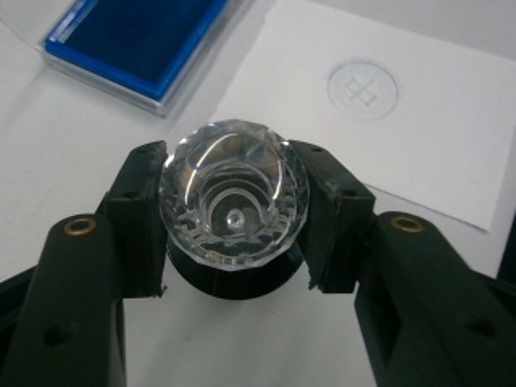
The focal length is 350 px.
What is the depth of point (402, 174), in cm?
18.1
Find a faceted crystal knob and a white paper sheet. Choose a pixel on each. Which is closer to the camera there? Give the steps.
Faceted crystal knob: at (233, 178), depth: about 10.1 cm
White paper sheet: at (382, 92), depth: about 19.7 cm
Compare the depths: 10.1 < 19.7
Answer: faceted crystal knob
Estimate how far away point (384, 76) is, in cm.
20.0
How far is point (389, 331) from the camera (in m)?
0.07
